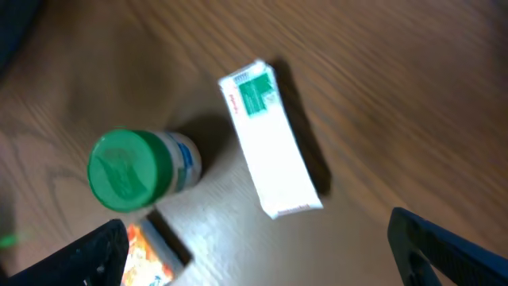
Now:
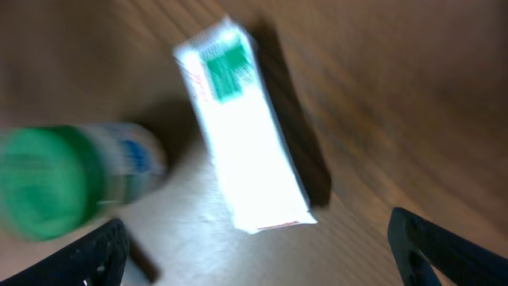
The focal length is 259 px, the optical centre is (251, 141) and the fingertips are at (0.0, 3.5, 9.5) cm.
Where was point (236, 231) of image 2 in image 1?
[258, 217]
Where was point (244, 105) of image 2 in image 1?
[268, 119]
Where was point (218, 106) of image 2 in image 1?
[249, 119]
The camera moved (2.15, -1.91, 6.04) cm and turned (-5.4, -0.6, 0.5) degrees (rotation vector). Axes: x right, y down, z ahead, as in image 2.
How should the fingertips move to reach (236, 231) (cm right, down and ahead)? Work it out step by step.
Match in image 1: (258, 217)
Lens distortion: small
Without the rotation = (258, 217) rotated by (5.4, 0.6, -0.5) degrees = (261, 191)
Shift in y = 191 − 231 = -40 px
Pixels from centre = 191 − 141 = 50 px
Depth = (focal length × move down − pixels from centre × move ahead) ÷ shift = (259 × (-1.91) − 50 × 6.04) ÷ (-40) = (-494.69 − 302) ÷ (-40) = -796.69 ÷ (-40) = 19.9 cm
Right of the camera = (x − centre x) × depth ÷ focal length = (236 − 251) × 19.9 ÷ 259 = -1.2 cm
Down from the camera = (y − centre y) × depth ÷ focal length = (231 − 141) × 19.9 ÷ 259 = 6.9 cm
Offset = (right, down, depth) − fingertips = (-1.2, 6.9, 19.9) − (0.0, 3.5, 9.5) = (-1.2, 3.4, 10.4) cm
Between the fingers? no
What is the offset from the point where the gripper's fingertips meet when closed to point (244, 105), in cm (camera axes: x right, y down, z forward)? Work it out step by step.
Match in image 1: (268, 119)
Lens distortion: small
Without the rotation = (268, 119) rotated by (5.4, 0.6, -0.5) degrees = (271, 94)
Shift in x = 271 − 244 = 27 px
Pixels from centre = 271 − 251 = 20 px
Depth = (focal length × move right − pixels from centre × move ahead) ÷ shift = (259 × 2.15 − 20 × 6.04) ÷ 27 = (556.85 − 120.8) ÷ 27 = 436.05 ÷ 27 = 16.2 cm
Right of the camera = (x − centre x) × depth ÷ focal length = (244 − 251) × 16.2 ÷ 259 = -0.4 cm
Down from the camera = (y − centre y) × depth ÷ focal length = (105 − 141) × 16.2 ÷ 259 = -2.3 cm
Offset = (right, down, depth) − fingertips = (-0.4, -2.3, 16.2) − (0.0, 3.5, 9.5) = (-0.4, -5.8, 6.7) cm
Between the fingers? no
